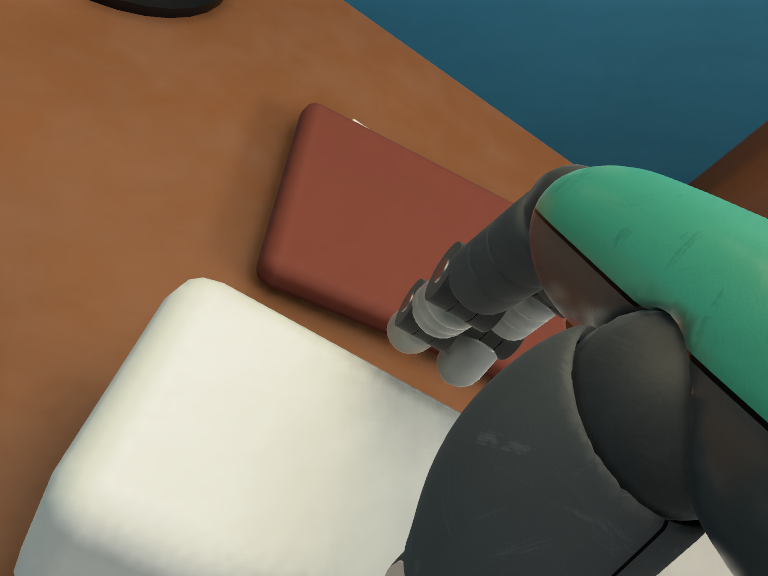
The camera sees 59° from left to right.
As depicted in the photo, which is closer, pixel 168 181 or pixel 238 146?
pixel 168 181

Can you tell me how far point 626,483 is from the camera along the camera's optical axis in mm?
91

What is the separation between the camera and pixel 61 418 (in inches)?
11.44

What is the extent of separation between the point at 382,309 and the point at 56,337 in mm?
171

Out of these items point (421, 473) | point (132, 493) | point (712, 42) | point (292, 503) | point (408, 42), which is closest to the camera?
point (132, 493)

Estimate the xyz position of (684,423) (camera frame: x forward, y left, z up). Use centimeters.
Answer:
(8.6, -3.9, -1.7)

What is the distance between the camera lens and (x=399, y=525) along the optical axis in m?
0.217

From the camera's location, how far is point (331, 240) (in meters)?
0.396

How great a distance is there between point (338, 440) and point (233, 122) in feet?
0.948

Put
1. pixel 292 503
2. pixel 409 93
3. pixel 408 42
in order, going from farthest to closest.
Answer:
pixel 408 42, pixel 409 93, pixel 292 503

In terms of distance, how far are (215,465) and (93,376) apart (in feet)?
0.454

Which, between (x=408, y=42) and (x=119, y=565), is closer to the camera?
(x=119, y=565)

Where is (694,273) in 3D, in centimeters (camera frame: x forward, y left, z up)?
(9.5, -4.4, 0.2)

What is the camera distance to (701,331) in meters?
0.087

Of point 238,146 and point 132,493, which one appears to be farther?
point 238,146

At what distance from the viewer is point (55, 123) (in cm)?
37.5

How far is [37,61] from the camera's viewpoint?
0.393 metres

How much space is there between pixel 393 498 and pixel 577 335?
0.448ft

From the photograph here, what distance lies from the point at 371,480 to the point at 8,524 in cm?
14.9

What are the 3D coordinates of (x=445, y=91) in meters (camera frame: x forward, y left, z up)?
(0.610, -0.056, 0.178)

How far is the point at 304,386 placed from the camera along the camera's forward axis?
0.228 meters

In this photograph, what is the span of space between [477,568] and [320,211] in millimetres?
320

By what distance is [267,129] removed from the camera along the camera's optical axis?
0.461m
